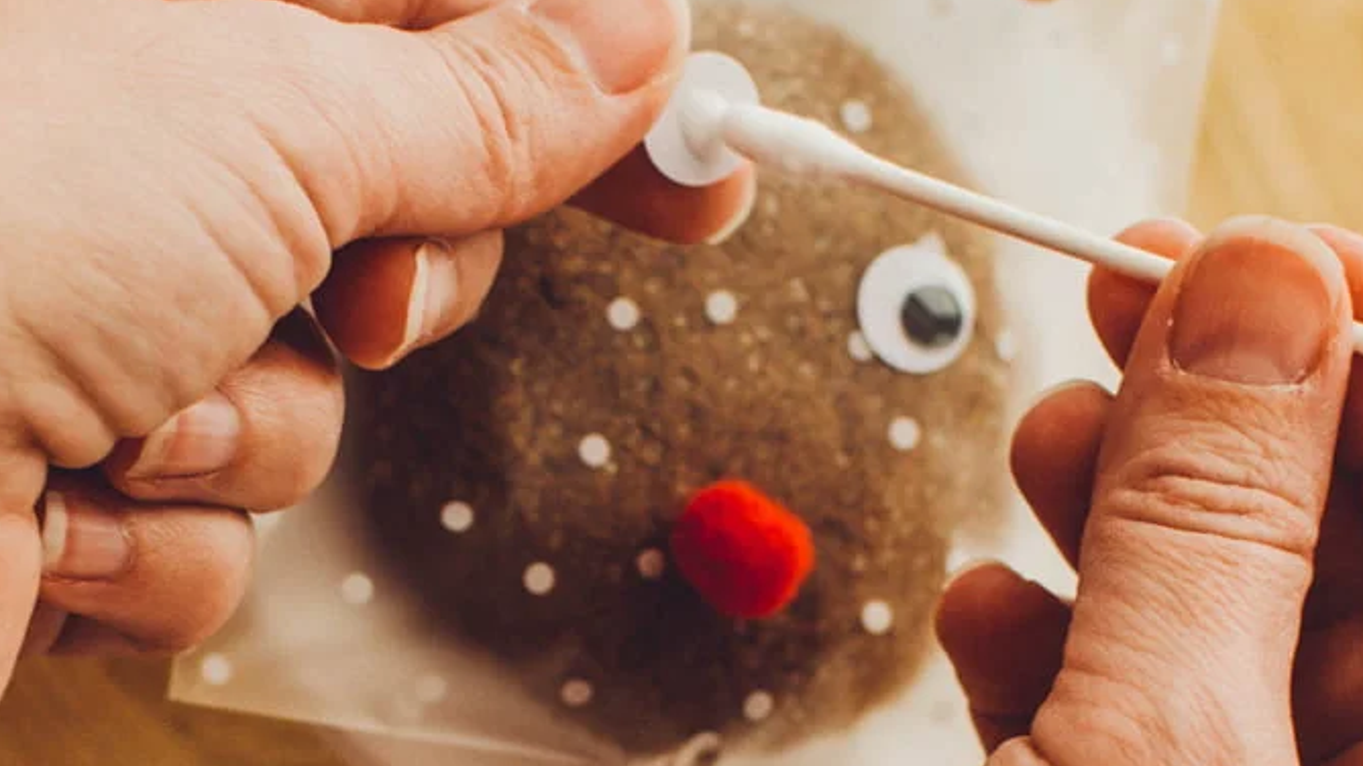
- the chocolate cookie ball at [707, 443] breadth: 6.1 cm.
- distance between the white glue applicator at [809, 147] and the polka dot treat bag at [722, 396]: 3.2 cm.
